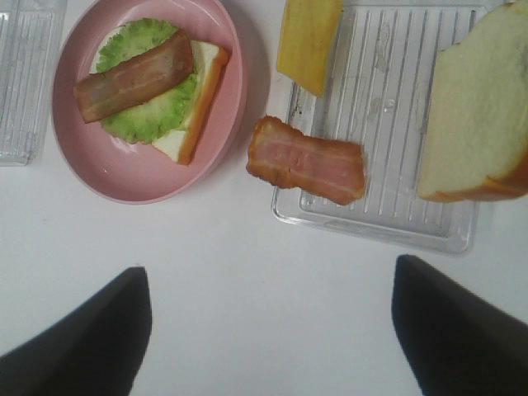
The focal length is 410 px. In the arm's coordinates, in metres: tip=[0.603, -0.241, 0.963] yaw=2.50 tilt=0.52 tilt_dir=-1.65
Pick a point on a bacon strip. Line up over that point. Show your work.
Bacon strip: at (306, 161)
Where the gripper would land: (337, 241)
Offset right in the picture ~ -0.018 m
Offset up in the picture ~ 0.060 m
Picture right, in the arm's axes = (cos(yaw), sin(yaw)) = (cos(2.50), sin(2.50)) = (-0.801, 0.598)
Picture up, in the arm's axes = (-sin(yaw), cos(yaw)) = (-0.598, -0.801)
Move = offset right * picture right + offset up * picture up = -0.018 * (-0.801, 0.598) + 0.060 * (-0.598, -0.801) = (-0.021, -0.059) m
Goal = tip + move = (0.603, -0.241) + (-0.021, -0.059) = (0.582, -0.300) m
Length of the move = sqrt((-0.021)**2 + (-0.059)**2) = 0.063 m
Lined up before the move (within 0.02 m)? 0.063 >= 0.02, so no
